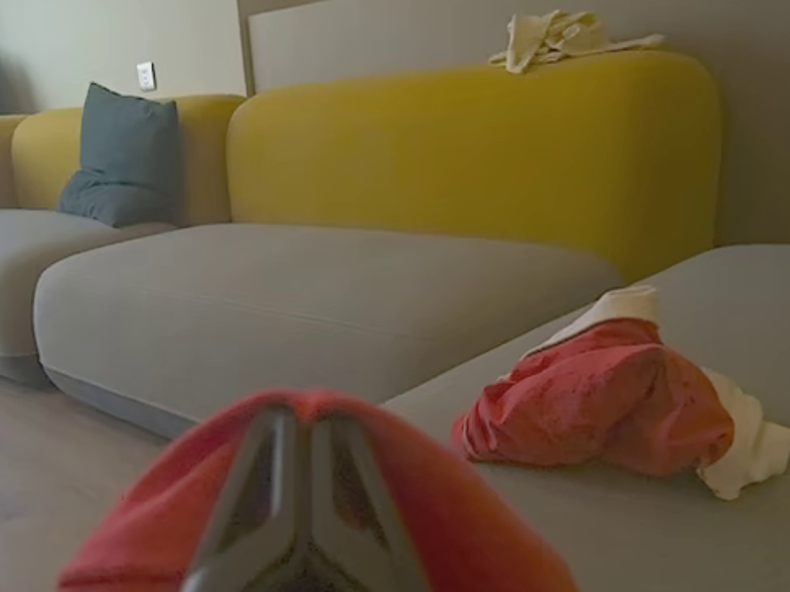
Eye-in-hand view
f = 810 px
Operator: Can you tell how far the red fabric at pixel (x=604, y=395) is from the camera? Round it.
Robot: about 52 centimetres
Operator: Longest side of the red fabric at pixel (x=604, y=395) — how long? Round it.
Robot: about 16 centimetres
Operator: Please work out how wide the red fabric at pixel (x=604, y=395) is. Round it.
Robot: about 9 centimetres
